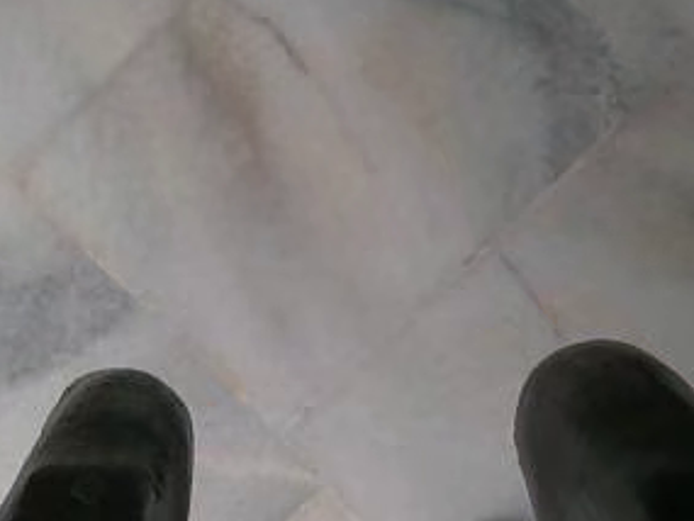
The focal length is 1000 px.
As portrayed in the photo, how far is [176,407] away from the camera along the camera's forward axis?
0.305ft

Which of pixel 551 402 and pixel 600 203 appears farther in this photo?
pixel 600 203

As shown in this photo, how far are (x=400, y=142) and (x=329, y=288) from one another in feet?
0.360

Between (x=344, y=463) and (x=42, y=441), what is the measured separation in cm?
58.6

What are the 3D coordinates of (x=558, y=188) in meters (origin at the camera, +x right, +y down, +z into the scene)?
(0.138, -0.047, 0.680)

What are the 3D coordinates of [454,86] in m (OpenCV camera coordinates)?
(0.070, -0.116, 0.698)

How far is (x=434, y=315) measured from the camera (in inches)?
26.36

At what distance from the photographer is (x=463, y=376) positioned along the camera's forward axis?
661 millimetres

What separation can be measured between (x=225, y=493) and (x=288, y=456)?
0.049m

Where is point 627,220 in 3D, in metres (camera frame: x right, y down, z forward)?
(0.182, -0.026, 0.674)

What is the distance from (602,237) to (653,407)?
0.604 metres

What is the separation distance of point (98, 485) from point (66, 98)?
2.244 feet

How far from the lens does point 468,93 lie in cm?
69.6

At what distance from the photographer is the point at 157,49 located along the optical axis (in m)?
0.719

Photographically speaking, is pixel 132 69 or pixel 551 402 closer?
pixel 551 402

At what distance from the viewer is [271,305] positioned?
679 mm

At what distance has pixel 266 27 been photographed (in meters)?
0.716

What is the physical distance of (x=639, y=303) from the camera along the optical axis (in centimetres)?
66.4

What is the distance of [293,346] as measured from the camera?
2.206 feet
